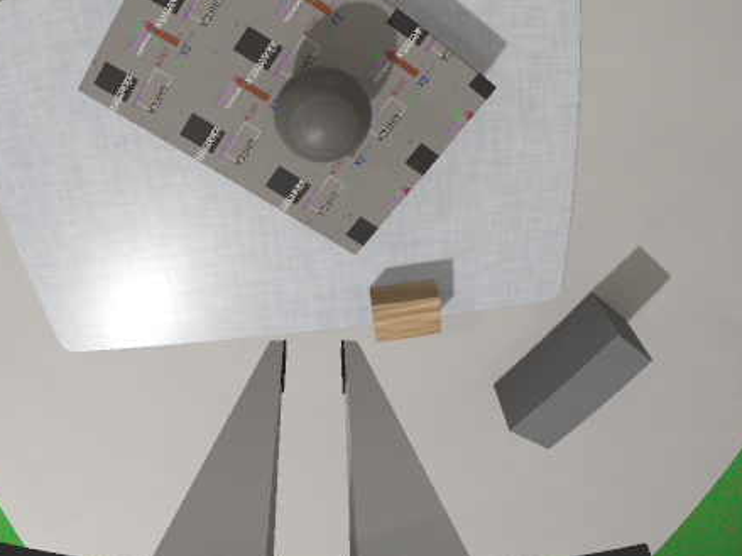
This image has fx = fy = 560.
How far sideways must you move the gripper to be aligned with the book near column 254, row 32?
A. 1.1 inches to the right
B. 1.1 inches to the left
B
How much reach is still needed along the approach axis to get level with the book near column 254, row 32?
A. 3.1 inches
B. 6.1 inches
B
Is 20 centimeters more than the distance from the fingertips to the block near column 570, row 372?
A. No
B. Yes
A
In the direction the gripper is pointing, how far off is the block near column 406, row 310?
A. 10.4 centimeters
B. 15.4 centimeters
B
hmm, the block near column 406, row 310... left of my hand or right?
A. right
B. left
A
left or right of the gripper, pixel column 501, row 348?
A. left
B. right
B
